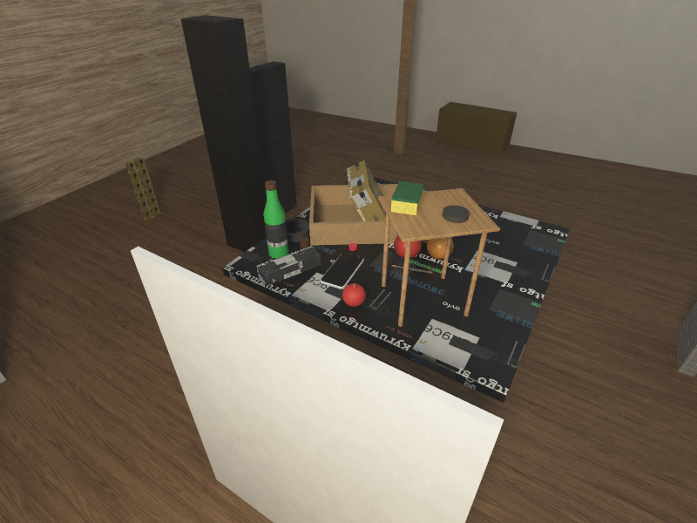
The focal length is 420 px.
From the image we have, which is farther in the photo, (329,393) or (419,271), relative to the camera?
(419,271)

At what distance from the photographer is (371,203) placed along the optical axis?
1.25m

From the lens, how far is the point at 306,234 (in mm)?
1326

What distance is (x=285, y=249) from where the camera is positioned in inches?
48.93

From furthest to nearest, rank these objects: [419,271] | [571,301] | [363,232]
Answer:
1. [571,301]
2. [363,232]
3. [419,271]

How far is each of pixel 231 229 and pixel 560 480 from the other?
216.7 centimetres

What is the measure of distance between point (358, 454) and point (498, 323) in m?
0.46

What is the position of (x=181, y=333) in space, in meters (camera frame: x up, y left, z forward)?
(-0.177, 0.411, 1.035)

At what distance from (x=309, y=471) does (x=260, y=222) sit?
5.952 feet

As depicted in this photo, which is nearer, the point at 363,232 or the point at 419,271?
the point at 419,271

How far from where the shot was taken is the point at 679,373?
1.96 metres

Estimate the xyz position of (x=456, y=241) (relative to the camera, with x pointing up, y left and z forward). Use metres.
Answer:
(0.064, -0.341, 1.322)

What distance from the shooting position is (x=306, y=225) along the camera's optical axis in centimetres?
135.2

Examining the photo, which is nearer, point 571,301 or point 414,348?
point 414,348

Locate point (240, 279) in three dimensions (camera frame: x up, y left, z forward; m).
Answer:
(-0.051, 0.304, 1.190)

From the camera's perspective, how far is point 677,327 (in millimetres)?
2204

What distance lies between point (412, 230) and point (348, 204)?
2.149ft

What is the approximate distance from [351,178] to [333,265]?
0.31 meters

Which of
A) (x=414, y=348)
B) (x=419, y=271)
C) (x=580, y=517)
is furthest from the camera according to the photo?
(x=580, y=517)

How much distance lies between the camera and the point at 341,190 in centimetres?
147.1

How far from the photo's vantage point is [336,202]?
149.9 centimetres

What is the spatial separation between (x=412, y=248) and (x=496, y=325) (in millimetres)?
315

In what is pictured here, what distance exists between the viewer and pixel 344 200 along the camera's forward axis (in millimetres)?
1494
